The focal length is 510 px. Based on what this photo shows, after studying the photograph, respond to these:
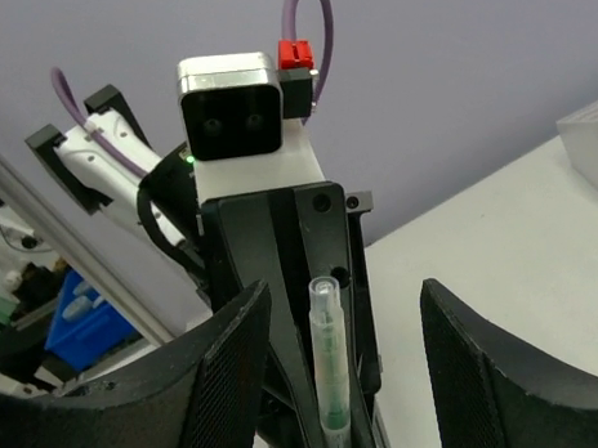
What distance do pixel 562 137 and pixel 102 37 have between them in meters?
0.613

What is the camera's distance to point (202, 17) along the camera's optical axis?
663mm

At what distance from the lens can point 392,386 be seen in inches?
22.03

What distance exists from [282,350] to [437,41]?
0.645m

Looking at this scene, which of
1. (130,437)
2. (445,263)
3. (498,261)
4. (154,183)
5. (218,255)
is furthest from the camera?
(445,263)

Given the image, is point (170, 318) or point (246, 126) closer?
point (246, 126)

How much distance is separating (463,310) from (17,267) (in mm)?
1564

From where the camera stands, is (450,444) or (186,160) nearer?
(450,444)

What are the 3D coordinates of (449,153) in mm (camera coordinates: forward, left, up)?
(791, -240, 112)

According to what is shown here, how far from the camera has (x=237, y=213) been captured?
0.206 metres

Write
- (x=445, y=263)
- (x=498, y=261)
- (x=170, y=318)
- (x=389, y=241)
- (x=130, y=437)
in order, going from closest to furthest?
(x=130, y=437)
(x=498, y=261)
(x=445, y=263)
(x=389, y=241)
(x=170, y=318)

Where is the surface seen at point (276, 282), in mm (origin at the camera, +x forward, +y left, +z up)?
(197, 8, -22)

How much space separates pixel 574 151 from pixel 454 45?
0.230 m

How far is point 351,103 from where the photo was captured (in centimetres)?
73.9

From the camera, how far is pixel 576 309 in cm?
49.8

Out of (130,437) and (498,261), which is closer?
(130,437)

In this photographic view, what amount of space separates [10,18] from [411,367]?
2.079 feet

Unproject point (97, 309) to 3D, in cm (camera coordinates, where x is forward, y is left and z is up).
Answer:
(107.8, 40.9, -17.5)

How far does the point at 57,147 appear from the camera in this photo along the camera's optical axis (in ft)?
1.477

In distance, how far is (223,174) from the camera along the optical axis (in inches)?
8.97

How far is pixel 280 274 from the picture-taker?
198 millimetres

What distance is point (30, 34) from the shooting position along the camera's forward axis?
0.653 meters

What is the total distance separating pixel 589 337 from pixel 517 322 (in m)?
0.078
